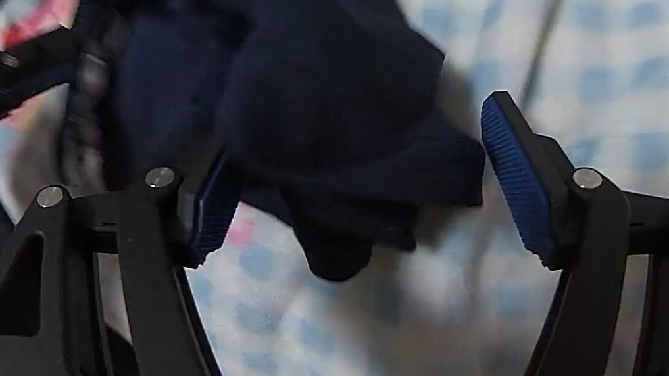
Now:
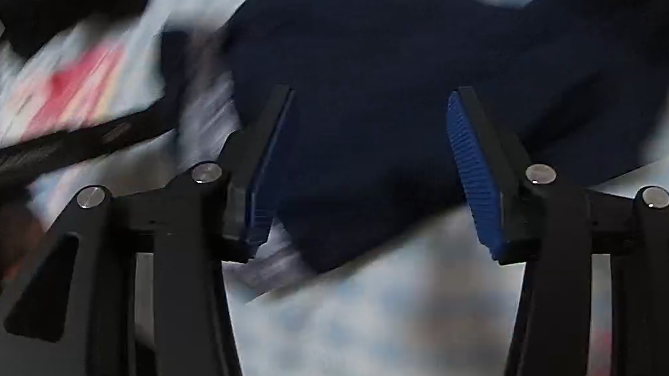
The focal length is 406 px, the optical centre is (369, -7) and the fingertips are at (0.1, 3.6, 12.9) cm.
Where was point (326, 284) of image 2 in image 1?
[296, 278]
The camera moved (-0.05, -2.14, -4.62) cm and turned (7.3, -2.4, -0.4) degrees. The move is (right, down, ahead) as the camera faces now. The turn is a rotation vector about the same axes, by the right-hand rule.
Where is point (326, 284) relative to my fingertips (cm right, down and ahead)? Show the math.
Match in image 1: (296, 278)
Lens distortion: too large to triangulate
Depth ~ 16.2 cm
Right of the camera ~ -2.1 cm
Down from the camera ~ 14.4 cm
From the fingertips = (right, down, depth) - fingertips = (-2.1, 14.4, 16.2) - (0.1, 3.6, 12.9) = (-2.2, 10.8, 3.3) cm
Between the fingers? no
